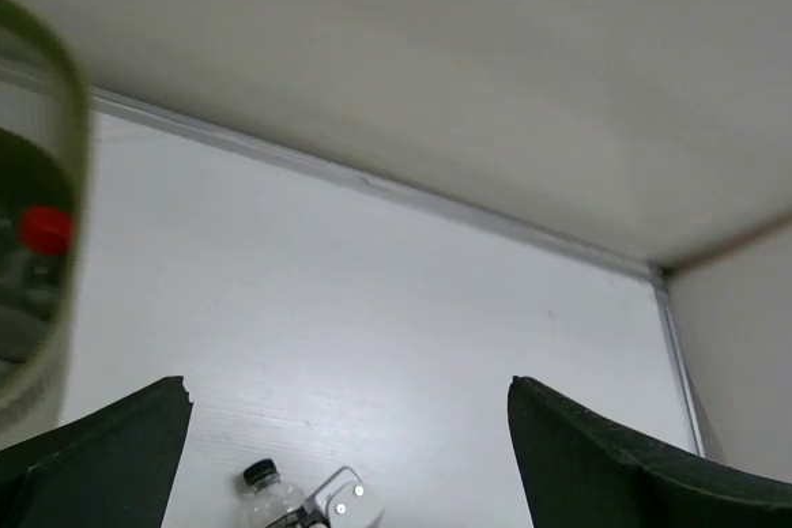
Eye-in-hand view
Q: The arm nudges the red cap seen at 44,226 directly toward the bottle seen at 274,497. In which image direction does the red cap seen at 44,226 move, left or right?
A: Right
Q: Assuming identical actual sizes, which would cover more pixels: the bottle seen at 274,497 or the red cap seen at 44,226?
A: The red cap
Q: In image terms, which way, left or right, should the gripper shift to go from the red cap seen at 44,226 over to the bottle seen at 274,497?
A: Right
